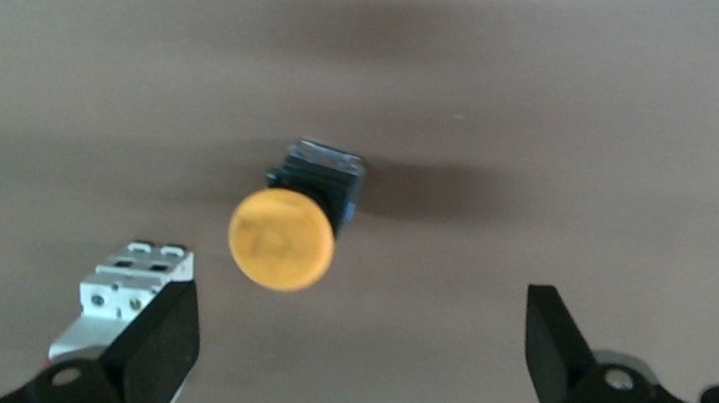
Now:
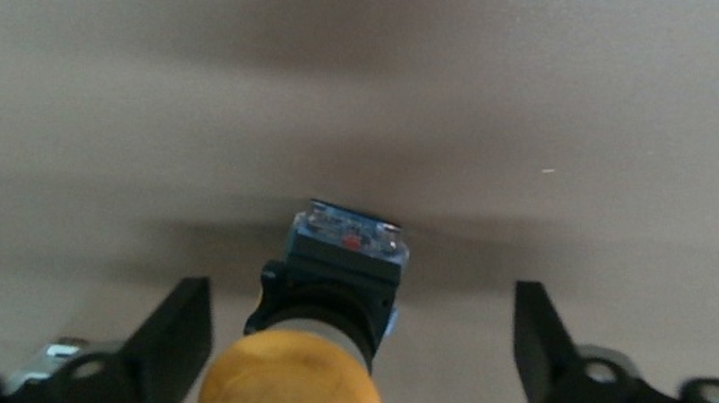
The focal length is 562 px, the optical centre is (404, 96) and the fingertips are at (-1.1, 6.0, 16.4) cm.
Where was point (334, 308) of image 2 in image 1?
[311, 191]
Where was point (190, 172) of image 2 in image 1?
[224, 125]
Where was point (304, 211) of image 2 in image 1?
[295, 145]
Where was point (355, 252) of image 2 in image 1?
[327, 167]
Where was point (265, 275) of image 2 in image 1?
[269, 176]
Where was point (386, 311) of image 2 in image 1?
[344, 199]
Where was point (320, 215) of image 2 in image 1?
[306, 148]
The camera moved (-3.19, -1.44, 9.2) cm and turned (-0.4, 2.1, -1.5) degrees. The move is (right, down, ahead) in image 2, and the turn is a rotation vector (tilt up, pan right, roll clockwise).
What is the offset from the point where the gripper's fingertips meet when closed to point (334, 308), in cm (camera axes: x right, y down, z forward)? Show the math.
Same point in image 1: (311, 191)
Lens distortion: small
Corrected for the turn = (311, 191) rotated by (0.4, -2.1, 1.5) degrees = (287, 185)
Shift in y = 185 - 308 = -123 px
Pixels from centre = 185 - 96 = 89 px
Depth = (focal length * move down - pixels from centre * move ahead) / shift = (562 * (-1.44) - 89 * 9.2) / (-123) = (-809.28 - 818.8) / (-123) = -1628.08 / (-123) = 13.2 cm
Right of the camera = (x - centre x) * depth / focal length = (334 - 404) * 13.2 / 562 = -1.6 cm
Down from the camera = (y - centre y) * depth / focal length = (308 - 96) * 13.2 / 562 = 5.0 cm
From the fingertips = (right, down, depth) - fingertips = (-1.6, 5.0, 13.2) - (-1.1, 6.0, 16.4) = (-0.5, -1.0, -3.2) cm
If I closed now, would that point be between the fingertips? maybe
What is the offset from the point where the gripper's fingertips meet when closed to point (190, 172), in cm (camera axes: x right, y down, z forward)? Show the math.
Same point in image 1: (224, 125)
Lens distortion: small
Corrected for the turn = (224, 125) rotated by (0.4, -2.1, 1.5) degrees = (200, 116)
Shift in y = 116 - 172 = -56 px
Pixels from centre = 116 - 96 = 20 px
Depth = (focal length * move down - pixels from centre * move ahead) / shift = (562 * (-1.44) - 20 * 9.2) / (-56) = (-809.28 - 184) / (-56) = -993.28 / (-56) = 17.7 cm
Right of the camera = (x - centre x) * depth / focal length = (190 - 404) * 17.7 / 562 = -6.7 cm
Down from the camera = (y - centre y) * depth / focal length = (172 - 96) * 17.7 / 562 = 2.4 cm
From the fingertips = (right, down, depth) - fingertips = (-6.7, 2.4, 17.7) - (-1.1, 6.0, 16.4) = (-5.6, -3.6, 1.3) cm
If I closed now, would that point be between the fingertips? no
